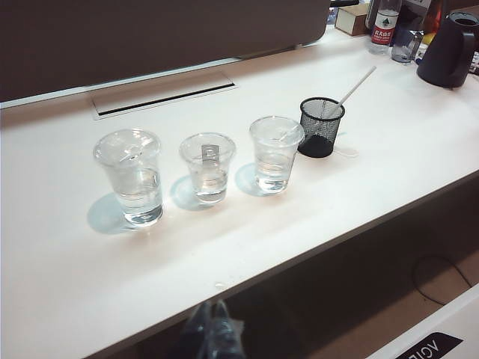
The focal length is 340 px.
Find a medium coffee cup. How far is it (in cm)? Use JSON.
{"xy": [275, 153], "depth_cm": 58.7}
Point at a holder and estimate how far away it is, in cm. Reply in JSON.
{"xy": [321, 128], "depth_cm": 68.8}
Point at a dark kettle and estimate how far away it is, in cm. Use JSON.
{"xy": [447, 48], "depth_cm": 94.6}
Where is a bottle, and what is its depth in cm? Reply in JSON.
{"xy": [383, 23], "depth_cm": 109.8}
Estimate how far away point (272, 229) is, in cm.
58.7
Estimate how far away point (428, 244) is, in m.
1.40
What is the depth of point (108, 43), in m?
0.87
